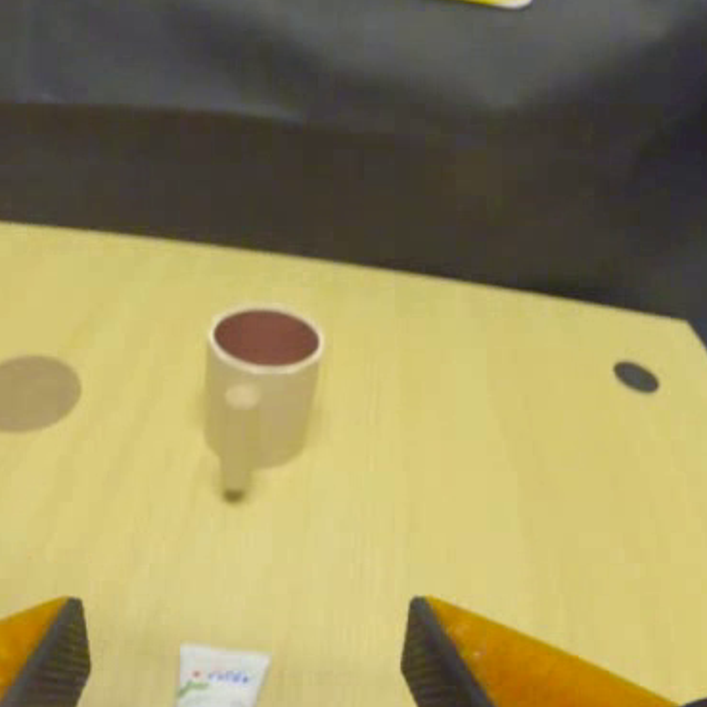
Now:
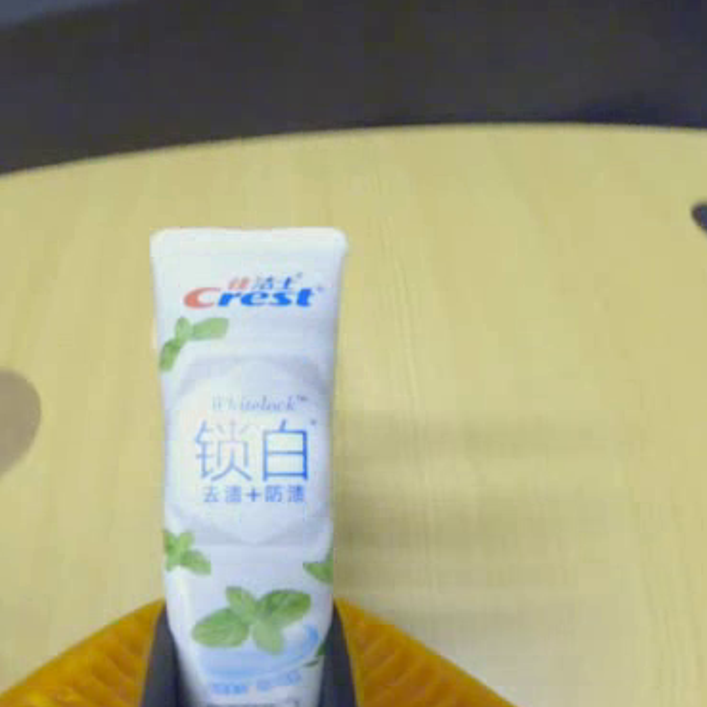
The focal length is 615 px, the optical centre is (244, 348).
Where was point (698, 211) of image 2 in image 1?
[624, 364]
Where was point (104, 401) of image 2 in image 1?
[126, 399]
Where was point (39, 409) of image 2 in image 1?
[78, 395]
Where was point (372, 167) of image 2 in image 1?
[371, 293]
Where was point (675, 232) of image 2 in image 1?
[600, 375]
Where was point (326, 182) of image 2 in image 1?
[333, 296]
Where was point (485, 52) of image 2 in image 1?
[479, 218]
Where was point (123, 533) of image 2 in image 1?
[119, 487]
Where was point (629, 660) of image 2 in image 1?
hidden
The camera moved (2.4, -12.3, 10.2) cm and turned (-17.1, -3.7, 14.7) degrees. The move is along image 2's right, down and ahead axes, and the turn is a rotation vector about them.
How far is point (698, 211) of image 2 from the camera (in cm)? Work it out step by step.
Same point in image 1: (624, 364)
Lens distortion: too large to triangulate
Estimated depth ≈ 43.3 cm
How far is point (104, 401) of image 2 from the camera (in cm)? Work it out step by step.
Same point in image 1: (126, 399)
Lens distortion: too large to triangulate
Estimated depth ≈ 40.4 cm
